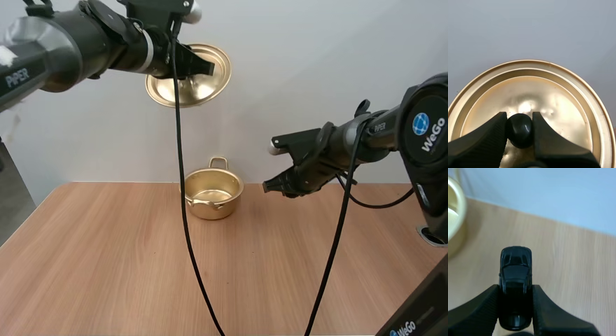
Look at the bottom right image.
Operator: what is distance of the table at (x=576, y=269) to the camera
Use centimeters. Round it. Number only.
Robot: 23
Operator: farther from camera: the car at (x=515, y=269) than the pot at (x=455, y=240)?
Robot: No.
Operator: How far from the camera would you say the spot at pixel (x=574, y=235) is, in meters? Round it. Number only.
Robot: 0.26
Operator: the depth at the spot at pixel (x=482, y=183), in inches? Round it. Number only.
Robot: 10
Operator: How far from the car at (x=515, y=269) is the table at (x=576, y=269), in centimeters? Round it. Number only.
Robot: 16
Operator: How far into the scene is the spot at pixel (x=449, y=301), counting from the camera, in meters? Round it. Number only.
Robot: 0.19
